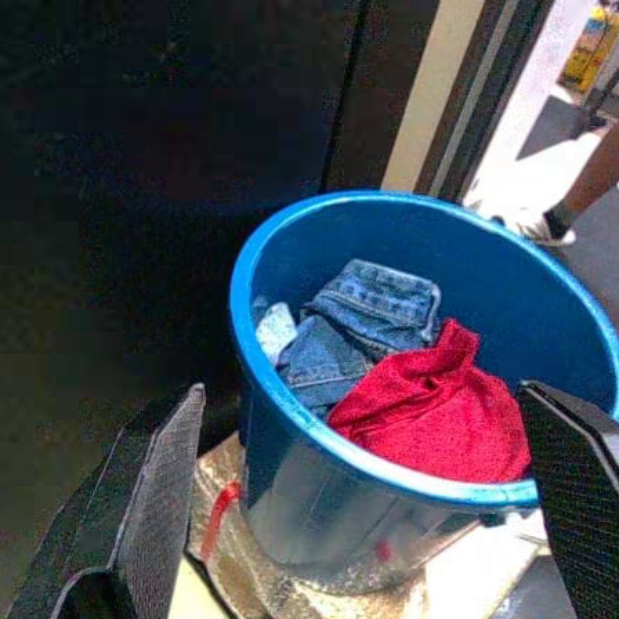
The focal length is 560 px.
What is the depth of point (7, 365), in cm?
33.9
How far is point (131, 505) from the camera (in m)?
0.076
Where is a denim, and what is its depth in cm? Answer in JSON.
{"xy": [375, 311], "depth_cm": 50.2}
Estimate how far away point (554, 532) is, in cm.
9.6
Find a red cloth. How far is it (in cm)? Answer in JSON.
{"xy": [427, 411], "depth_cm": 49.1}
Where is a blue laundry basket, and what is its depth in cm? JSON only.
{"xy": [350, 518], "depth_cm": 38.2}
